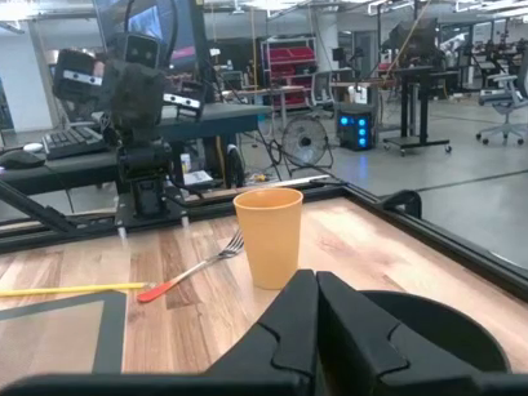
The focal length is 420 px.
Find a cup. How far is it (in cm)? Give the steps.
Location: (269, 235)
Endpoints: (269, 187), (269, 289)
Span in the image = 289 - 187 = 102 px
Real span: about 12.6 cm
Distance from the camera = focal length * real span / span in the image = 420 * 12.6 / 102 = 51.9 cm
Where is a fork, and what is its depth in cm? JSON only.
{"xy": [192, 271], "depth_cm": 56.7}
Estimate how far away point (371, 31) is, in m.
5.293
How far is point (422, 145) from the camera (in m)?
5.474
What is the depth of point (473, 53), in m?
5.585
